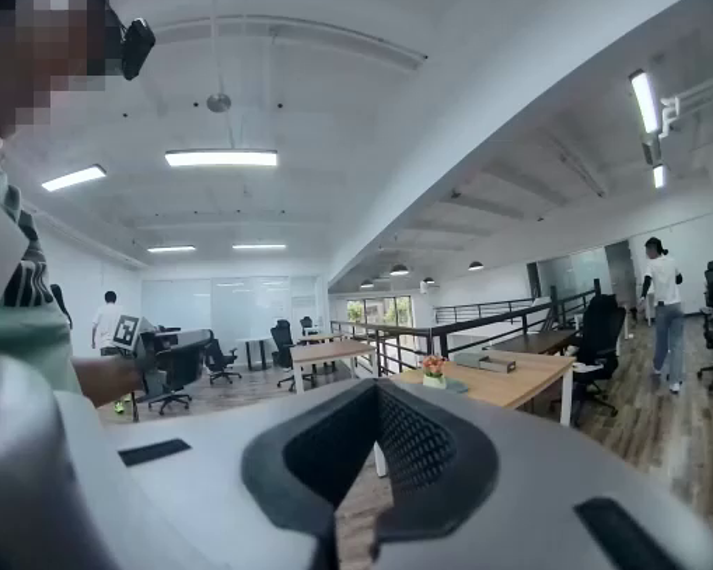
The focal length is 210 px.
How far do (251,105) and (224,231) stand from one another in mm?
4215

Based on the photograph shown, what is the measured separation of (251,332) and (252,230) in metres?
2.76

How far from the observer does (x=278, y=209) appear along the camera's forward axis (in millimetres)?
4689

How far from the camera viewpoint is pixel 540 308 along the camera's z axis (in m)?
2.27

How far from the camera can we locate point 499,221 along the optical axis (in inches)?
222.80

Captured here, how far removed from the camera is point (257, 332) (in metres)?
5.32

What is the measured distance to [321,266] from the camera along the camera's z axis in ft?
20.36

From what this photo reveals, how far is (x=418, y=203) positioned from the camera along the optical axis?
69.92 inches

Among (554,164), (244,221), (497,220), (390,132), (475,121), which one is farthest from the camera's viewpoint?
(497,220)

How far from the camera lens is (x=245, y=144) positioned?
2.61 m

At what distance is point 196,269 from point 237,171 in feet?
11.03

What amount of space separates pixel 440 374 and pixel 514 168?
4.29 m

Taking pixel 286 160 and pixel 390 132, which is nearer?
pixel 390 132

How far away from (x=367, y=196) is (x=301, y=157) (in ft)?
4.29

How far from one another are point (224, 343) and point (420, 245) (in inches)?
256.33

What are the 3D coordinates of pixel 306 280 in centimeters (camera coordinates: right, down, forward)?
(-144.7, -11.7, 603.2)

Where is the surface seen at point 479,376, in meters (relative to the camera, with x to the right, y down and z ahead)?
(0.727, 0.558, 1.087)

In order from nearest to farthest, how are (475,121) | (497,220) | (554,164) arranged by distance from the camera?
(475,121)
(554,164)
(497,220)

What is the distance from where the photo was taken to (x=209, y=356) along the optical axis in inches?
141.79

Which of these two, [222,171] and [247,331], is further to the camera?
[247,331]

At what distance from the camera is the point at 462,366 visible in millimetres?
1344

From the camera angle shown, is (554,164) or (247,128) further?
(554,164)

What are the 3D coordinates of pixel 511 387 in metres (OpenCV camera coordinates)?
(0.765, 0.527, 0.837)
